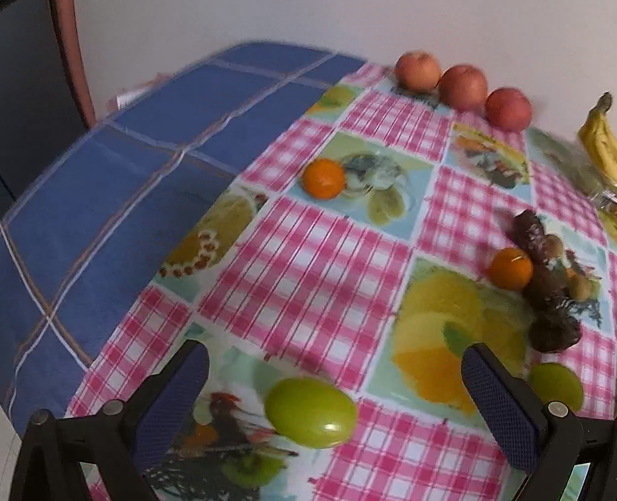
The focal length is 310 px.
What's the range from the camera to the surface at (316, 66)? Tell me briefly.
The camera depth at the surface at (316, 66) is 0.448 m.

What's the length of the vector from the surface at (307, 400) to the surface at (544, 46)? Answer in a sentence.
The segment joining the surface at (307, 400) and the surface at (544, 46) has a length of 0.576 m.

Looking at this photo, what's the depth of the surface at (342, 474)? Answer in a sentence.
The surface at (342, 474) appears at a camera distance of 0.143 m.

